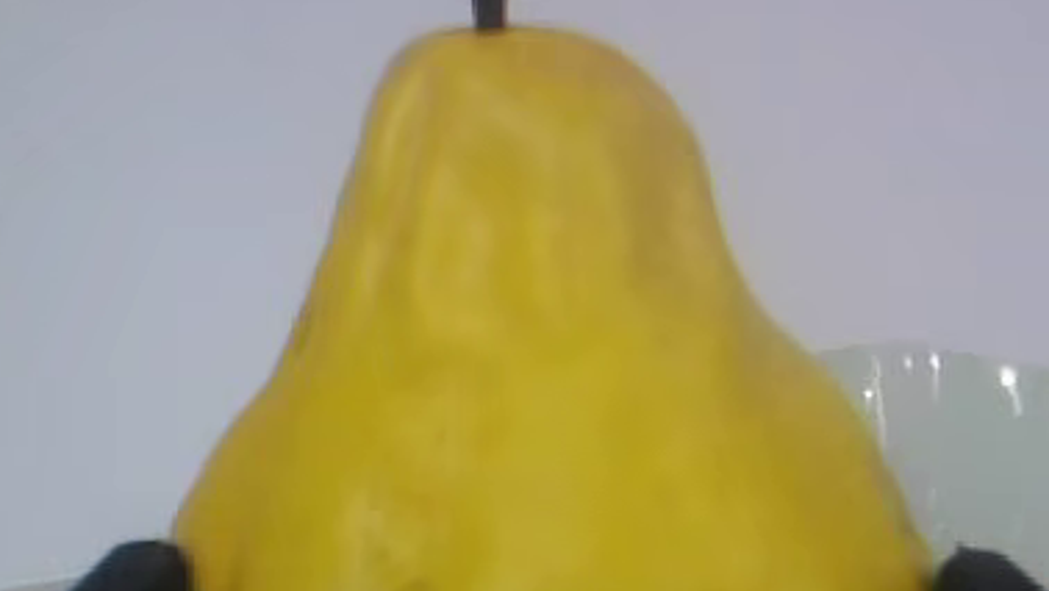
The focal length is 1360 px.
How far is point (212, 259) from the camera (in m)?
0.412
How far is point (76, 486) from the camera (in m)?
0.316
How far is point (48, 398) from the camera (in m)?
0.352
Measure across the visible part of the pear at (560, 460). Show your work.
True span ~ 5.5 cm
Endpoints: (209, 460), (881, 460)
Apparent span = 881 - 209 = 672 px
